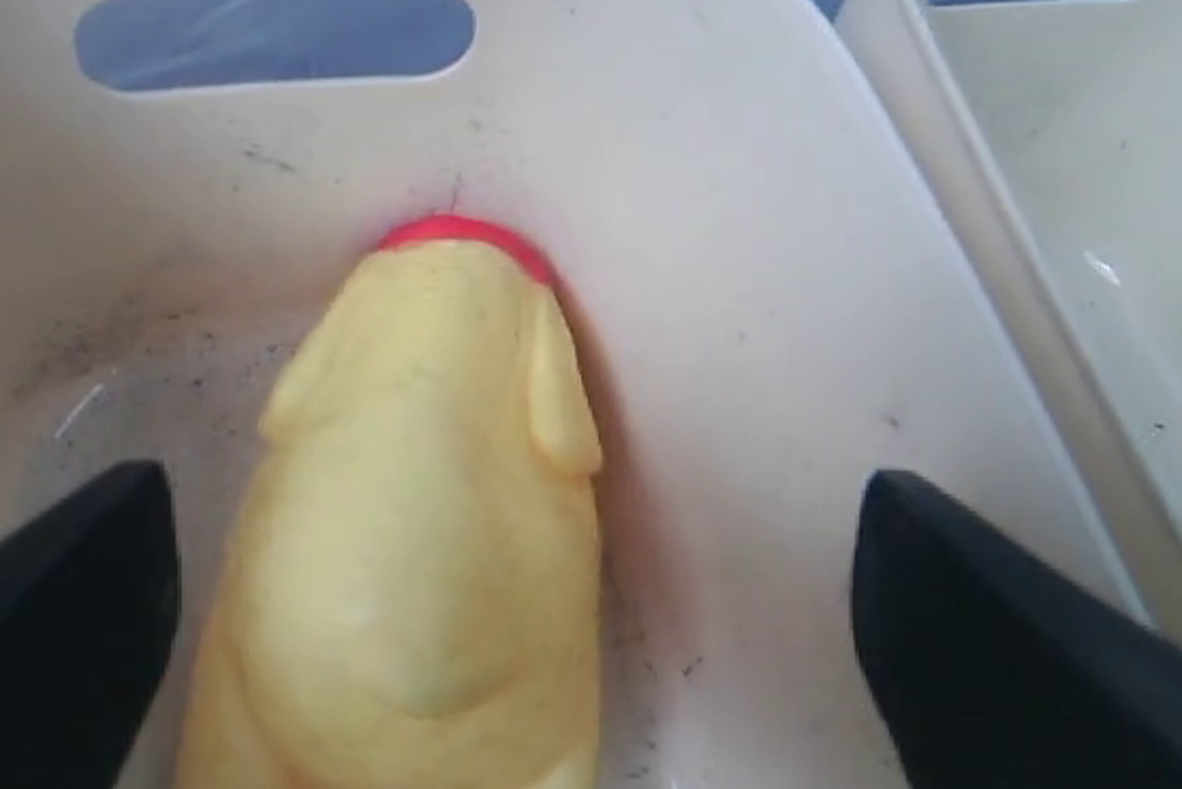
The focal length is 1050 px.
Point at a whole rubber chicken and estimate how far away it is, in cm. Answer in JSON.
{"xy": [396, 663], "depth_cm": 17.9}
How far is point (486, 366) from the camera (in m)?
0.225
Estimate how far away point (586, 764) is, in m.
0.214
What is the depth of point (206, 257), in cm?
25.6
